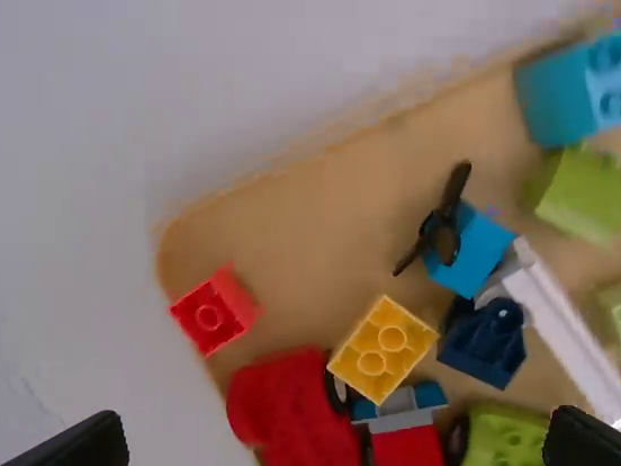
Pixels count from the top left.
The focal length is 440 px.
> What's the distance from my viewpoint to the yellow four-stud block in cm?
21.2 cm
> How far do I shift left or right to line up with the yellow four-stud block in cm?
2.2 cm right
